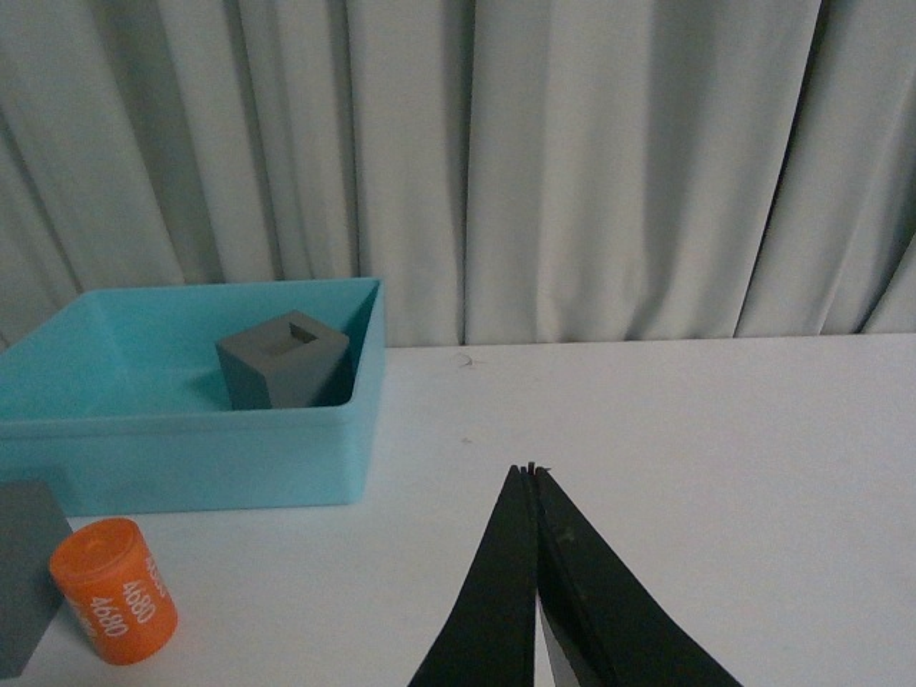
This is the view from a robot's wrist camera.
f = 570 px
**Question:** distance camera the cylinder
**Answer:** around 32.3 cm

**Question:** What's the span of the cylinder along its longest direction?
**Answer:** around 9.3 cm

